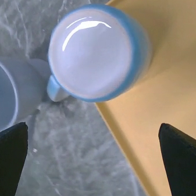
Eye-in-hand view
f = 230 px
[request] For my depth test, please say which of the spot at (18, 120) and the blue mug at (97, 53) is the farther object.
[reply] I'd go with the spot at (18, 120).
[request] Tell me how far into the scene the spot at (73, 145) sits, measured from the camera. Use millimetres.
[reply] 318 mm.
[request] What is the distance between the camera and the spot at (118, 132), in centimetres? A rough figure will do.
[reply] It's 29 cm away.
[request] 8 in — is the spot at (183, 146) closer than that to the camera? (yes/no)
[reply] yes
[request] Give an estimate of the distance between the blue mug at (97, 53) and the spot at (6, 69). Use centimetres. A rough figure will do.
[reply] I get 9 cm.
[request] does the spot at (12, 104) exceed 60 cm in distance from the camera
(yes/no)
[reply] no
